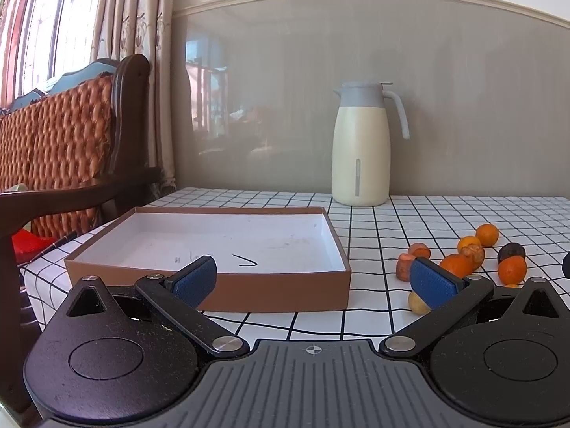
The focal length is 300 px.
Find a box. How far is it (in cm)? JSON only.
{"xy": [278, 259], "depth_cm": 39.2}
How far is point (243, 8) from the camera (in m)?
0.716
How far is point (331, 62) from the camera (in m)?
0.716
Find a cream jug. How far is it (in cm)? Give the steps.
Pixel: (361, 149)
Edges: (369, 205), (372, 82)
Size in the image = √((372 − 369)² + (205 − 82)²) = 123 px
Real size ≈ 26.6 cm
Distance = focal length × real size / size in the image = 300 × 26.6 / 123 = 64.9 cm
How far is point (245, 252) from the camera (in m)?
0.408
